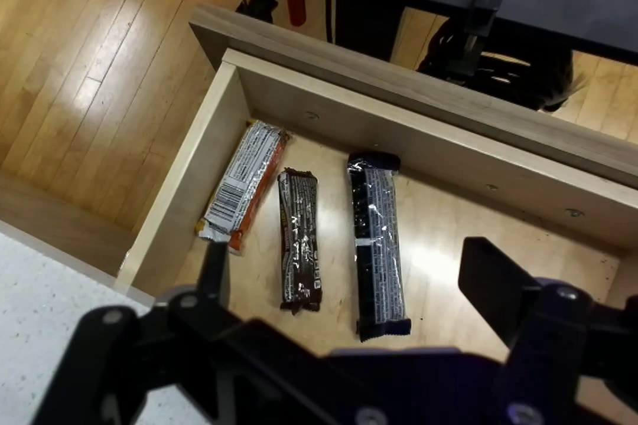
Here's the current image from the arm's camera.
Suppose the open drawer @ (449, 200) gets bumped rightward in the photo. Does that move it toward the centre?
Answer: no
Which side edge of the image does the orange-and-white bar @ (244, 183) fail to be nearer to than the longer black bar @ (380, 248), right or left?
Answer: right
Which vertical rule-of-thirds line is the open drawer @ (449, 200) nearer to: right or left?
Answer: right
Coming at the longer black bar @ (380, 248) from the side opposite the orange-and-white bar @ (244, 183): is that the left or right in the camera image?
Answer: right
